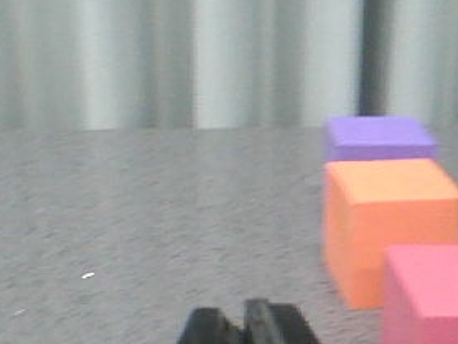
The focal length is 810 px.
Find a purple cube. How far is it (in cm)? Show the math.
Position in the image: (355, 137)
Endpoints: (327, 139), (434, 139)
Apparent size = 434 - 327 = 107 px
True size: about 6.6 cm
Distance = focal length * true size / apparent size = 810 * 6.6 / 107 = 50.0 cm
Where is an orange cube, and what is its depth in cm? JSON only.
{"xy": [379, 203], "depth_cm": 40.0}
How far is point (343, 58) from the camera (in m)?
0.71
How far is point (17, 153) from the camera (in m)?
0.65
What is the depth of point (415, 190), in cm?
41.3
